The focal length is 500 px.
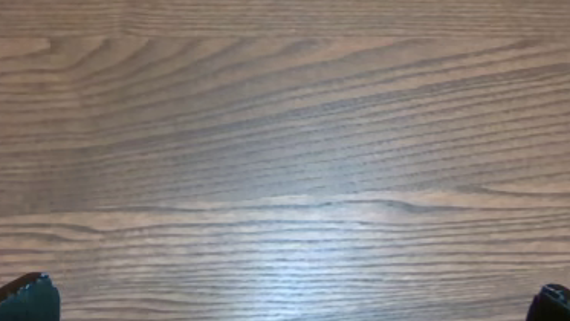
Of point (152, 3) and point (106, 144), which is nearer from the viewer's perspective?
point (106, 144)

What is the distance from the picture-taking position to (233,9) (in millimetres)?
362

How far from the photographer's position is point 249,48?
35.3 cm

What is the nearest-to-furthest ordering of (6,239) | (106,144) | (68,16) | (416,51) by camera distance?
(6,239) → (106,144) → (68,16) → (416,51)

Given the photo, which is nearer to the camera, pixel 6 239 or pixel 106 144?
pixel 6 239

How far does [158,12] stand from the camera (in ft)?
1.159

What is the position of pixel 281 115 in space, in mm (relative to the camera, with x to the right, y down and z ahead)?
(-2, -31, 338)

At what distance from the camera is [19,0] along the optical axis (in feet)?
1.123

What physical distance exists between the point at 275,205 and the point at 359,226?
0.181 feet

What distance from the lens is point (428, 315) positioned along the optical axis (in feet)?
1.002

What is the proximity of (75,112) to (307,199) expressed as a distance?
0.523 feet

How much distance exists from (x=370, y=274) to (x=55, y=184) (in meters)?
0.199

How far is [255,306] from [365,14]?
0.749ft

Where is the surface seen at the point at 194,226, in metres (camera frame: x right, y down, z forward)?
(-0.054, 0.040, 0.305)

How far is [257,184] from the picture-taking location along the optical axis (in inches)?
12.57

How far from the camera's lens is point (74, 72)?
1.079 feet

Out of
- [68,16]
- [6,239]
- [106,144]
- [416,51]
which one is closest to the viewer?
[6,239]

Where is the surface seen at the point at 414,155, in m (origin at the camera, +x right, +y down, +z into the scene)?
(0.090, -0.004, 0.341)

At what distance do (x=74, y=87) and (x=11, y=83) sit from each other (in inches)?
1.54

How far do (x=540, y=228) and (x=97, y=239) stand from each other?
285mm

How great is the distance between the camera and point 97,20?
34.5cm

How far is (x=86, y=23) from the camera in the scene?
1.125ft
